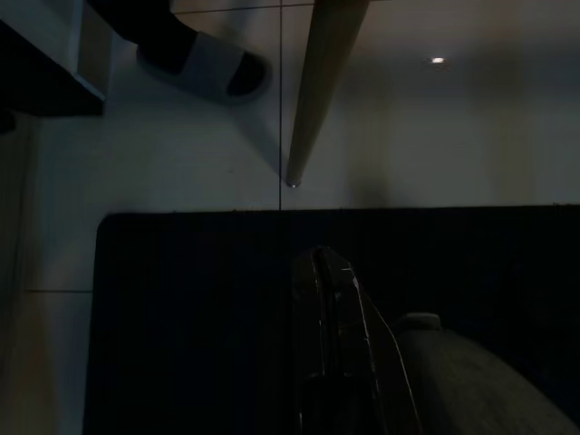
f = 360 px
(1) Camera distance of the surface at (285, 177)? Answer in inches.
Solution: Approx. 24.8 inches.
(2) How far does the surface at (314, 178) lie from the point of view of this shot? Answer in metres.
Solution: Approx. 0.618 metres.
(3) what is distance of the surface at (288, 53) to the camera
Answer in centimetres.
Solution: Approx. 65.5 centimetres.
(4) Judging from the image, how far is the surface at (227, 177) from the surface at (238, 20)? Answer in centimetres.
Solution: Approx. 30.1 centimetres.
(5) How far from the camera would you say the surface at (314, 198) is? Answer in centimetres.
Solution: Approx. 61.3 centimetres.
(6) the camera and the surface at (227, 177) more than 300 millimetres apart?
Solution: Yes.
